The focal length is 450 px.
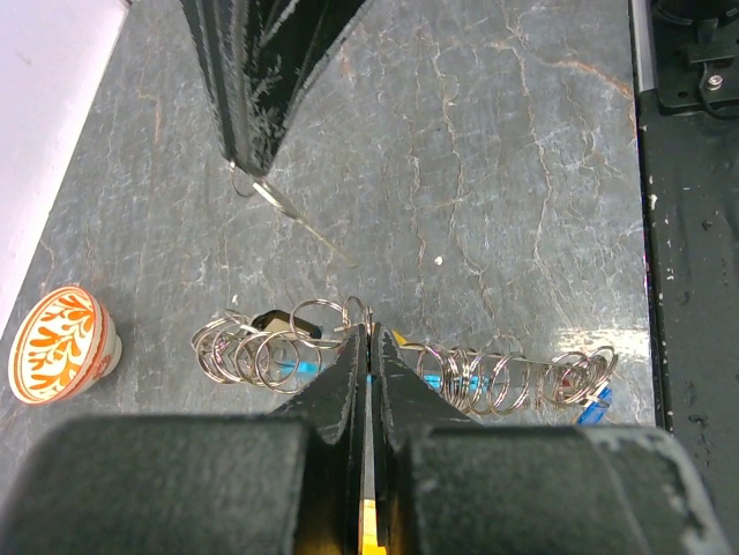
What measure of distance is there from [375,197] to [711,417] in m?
0.297

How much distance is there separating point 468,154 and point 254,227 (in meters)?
0.221

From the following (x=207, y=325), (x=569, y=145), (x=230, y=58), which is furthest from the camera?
(x=207, y=325)

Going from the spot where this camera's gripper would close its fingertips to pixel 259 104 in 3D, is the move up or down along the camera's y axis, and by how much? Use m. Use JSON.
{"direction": "up", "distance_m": 0.071}

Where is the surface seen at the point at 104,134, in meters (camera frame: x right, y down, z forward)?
(-0.379, -0.201, 0.625)

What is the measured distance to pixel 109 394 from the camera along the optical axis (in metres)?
0.458

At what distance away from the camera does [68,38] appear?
67.0 centimetres

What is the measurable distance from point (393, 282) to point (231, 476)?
0.352m

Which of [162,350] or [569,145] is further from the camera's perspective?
[162,350]

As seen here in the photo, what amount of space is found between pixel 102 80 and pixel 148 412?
531mm

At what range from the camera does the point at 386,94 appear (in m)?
0.456

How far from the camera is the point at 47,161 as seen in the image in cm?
63.5

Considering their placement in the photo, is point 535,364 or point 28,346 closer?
point 535,364

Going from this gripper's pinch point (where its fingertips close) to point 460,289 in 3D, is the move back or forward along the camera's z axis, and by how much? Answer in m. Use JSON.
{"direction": "forward", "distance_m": 0.209}

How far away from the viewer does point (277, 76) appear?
13.7cm

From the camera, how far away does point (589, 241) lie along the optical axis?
334mm

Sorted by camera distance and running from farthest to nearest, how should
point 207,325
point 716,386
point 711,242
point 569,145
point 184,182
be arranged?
point 184,182 → point 207,325 → point 569,145 → point 711,242 → point 716,386

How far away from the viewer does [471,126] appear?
40.6 centimetres

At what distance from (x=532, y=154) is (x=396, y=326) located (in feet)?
0.596

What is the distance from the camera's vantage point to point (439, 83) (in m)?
0.436

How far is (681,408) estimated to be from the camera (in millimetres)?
279

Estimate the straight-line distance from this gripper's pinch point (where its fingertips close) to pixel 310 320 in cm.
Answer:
25.7

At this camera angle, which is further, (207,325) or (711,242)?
(207,325)

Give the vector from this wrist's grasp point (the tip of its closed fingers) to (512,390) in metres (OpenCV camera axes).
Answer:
(0.097, 0.060, 0.168)

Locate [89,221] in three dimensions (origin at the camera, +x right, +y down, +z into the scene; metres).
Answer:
(-0.364, -0.073, 0.570)

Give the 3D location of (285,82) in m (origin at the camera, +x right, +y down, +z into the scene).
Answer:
(-0.028, -0.061, 0.141)

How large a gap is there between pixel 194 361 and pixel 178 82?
39.0cm
